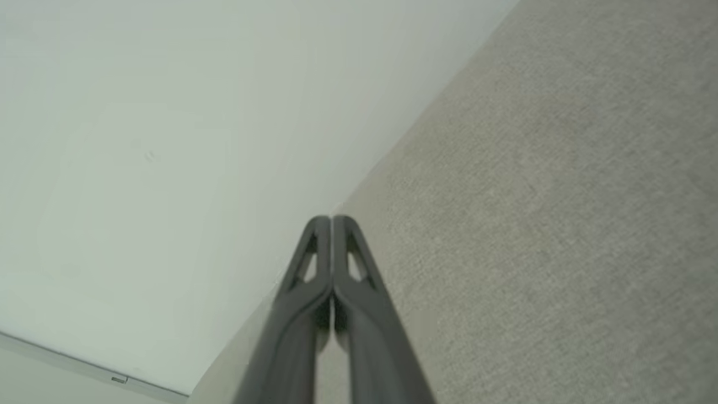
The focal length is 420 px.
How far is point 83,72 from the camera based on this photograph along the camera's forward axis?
0.59 metres

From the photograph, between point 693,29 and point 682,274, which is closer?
point 682,274

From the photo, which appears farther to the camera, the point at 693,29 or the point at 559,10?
the point at 559,10

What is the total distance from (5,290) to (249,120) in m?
0.71

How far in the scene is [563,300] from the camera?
187mm

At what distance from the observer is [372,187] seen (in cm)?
42.0

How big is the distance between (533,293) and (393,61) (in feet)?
1.56

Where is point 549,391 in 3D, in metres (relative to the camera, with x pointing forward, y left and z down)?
(0.174, -0.079, 0.079)

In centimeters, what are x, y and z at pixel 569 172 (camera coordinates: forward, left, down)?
(21.6, -10.7, -1.5)

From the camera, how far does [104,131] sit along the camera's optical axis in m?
0.64

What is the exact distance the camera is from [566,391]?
6.62 inches

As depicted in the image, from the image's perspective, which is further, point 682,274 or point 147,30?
point 147,30

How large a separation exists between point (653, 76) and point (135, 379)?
47.75 inches

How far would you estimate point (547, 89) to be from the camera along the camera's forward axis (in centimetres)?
26.2

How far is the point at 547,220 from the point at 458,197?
7.4 cm

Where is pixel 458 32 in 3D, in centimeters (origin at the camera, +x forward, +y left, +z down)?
(58.7, -13.8, -23.8)

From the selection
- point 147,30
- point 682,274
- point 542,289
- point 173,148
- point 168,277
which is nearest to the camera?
point 682,274

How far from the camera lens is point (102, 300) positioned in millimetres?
850

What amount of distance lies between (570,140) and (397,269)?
13.7cm

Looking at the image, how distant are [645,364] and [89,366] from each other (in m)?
1.20

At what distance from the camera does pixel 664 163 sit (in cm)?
18.0

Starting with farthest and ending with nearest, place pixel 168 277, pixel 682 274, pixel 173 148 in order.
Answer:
pixel 168 277 → pixel 173 148 → pixel 682 274

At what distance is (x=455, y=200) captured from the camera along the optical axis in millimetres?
282
